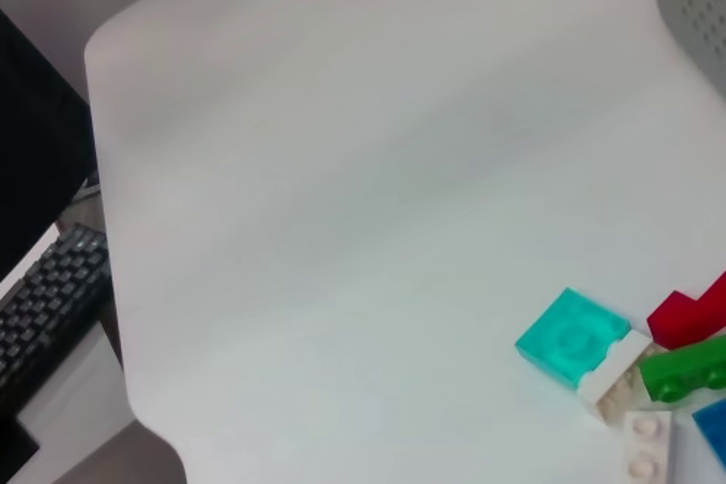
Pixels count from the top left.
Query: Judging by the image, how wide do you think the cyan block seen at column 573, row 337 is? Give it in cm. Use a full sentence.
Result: The cyan block seen at column 573, row 337 is roughly 3.4cm across.
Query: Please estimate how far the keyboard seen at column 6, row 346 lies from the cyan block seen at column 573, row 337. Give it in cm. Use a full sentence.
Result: The distance of the keyboard seen at column 6, row 346 from the cyan block seen at column 573, row 337 is about 66.8cm.
